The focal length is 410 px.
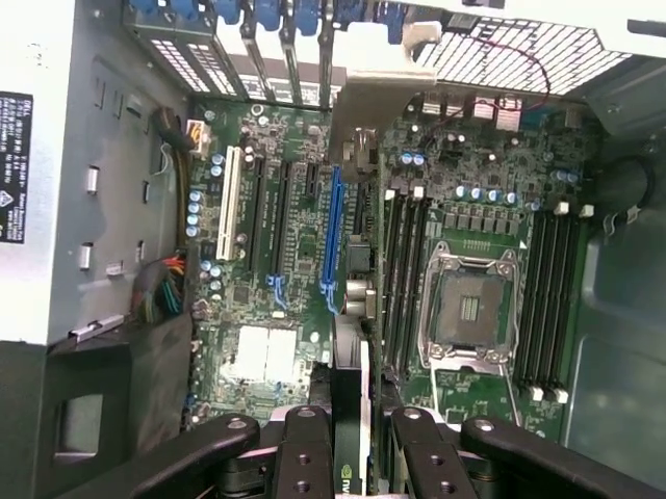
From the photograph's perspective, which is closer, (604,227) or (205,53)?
(205,53)

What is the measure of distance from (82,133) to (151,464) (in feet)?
0.546

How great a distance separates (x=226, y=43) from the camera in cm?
22.3

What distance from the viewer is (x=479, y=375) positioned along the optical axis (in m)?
0.333

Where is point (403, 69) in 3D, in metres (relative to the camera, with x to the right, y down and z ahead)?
(0.018, -0.046, 0.102)

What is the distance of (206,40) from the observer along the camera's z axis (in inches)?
8.54

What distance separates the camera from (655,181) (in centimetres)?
26.9

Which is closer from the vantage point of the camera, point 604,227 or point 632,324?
point 632,324

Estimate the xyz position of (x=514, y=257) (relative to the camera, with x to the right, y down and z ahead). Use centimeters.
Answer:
(14.7, 0.2, 32.9)

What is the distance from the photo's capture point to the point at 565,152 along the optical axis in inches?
12.91

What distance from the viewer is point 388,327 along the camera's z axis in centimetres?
32.8

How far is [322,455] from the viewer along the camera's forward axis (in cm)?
8.5

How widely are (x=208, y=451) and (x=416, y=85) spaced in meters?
0.100

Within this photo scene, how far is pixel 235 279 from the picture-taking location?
12.77 inches

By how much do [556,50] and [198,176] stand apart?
0.830ft

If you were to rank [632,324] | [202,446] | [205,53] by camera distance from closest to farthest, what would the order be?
[202,446]
[205,53]
[632,324]

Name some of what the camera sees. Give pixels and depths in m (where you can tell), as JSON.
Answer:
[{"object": "gpu", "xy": [354, 303]}, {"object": "processor socket", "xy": [467, 307], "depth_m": 0.330}]

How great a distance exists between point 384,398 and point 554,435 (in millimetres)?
293
